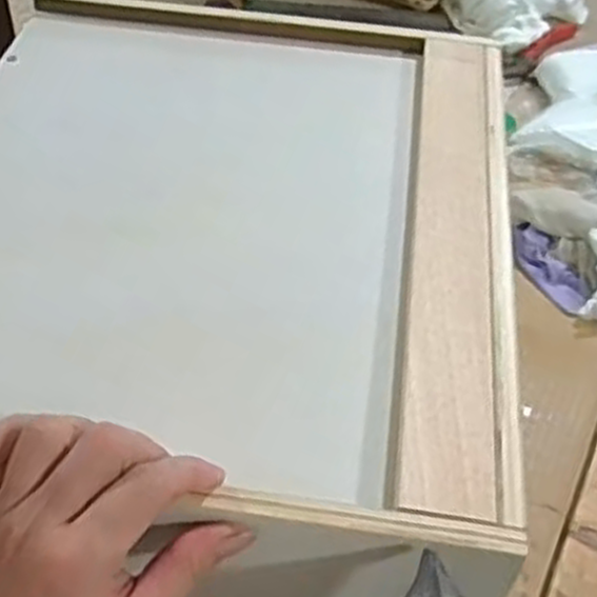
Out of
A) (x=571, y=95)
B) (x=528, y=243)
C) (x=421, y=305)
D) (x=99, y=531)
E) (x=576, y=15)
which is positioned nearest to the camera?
(x=99, y=531)

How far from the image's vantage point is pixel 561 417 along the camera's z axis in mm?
722

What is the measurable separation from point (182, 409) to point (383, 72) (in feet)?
0.925

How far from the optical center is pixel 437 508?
0.348m

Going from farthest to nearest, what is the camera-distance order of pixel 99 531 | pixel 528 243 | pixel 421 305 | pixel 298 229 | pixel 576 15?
pixel 576 15, pixel 528 243, pixel 298 229, pixel 421 305, pixel 99 531

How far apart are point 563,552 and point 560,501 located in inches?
1.66

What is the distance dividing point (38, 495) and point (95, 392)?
12.4cm

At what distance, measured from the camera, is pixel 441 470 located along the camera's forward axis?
35.8cm

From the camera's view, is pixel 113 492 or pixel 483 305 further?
pixel 483 305

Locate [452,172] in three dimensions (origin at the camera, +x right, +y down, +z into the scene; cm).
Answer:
(9.0, -7.4, 49.1)

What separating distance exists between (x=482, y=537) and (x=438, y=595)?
34 mm

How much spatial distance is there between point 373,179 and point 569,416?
33.0 cm

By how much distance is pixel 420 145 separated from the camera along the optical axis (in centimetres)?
50.8

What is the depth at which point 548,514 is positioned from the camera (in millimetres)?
657

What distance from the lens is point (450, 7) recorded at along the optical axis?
3.707ft

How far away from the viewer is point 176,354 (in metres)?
0.454

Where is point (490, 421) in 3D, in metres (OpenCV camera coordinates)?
(0.085, 0.054, 0.377)

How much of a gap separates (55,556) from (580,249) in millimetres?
634

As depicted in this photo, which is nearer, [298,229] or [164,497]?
[164,497]

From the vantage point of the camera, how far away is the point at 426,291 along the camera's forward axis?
0.427 metres

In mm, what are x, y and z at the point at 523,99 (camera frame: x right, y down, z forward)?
(275, -243, 1021)

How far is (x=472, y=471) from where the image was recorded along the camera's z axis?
14.14 inches
